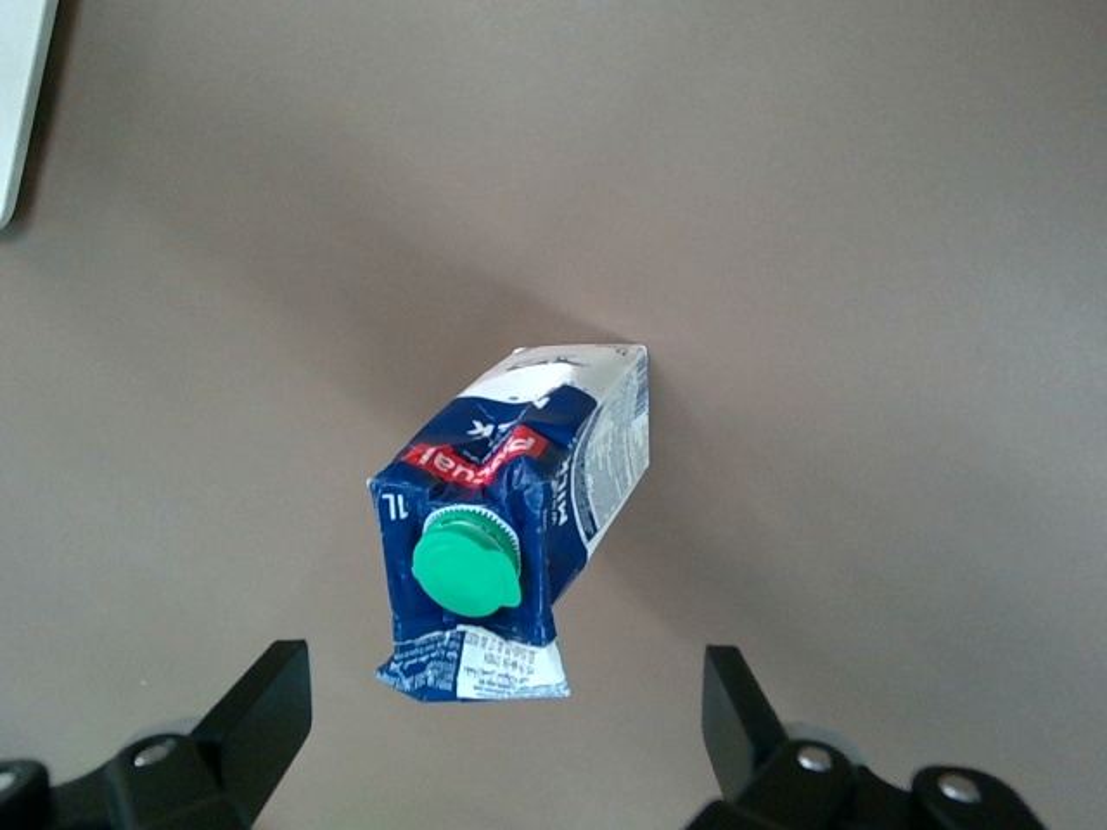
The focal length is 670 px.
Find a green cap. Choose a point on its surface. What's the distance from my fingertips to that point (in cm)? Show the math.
Where the fingertips would meet: pixel (513, 661), depth ≈ 16.4 cm
Green cap: pixel (467, 552), depth ≈ 18.8 cm
Forward = object depth − fingertip depth = 18.8 − 16.4 = 2.4 cm
Right of the fingertips ≈ -1.4 cm
Down from the fingertips ≈ -2.2 cm
Straight-line distance = √(forward² + right² + down²) = √(2.4² + (-1.4)² + (-2.2)²) = 3.5 cm
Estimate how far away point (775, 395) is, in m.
0.35
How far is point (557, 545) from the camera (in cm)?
22.6
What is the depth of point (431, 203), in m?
0.36
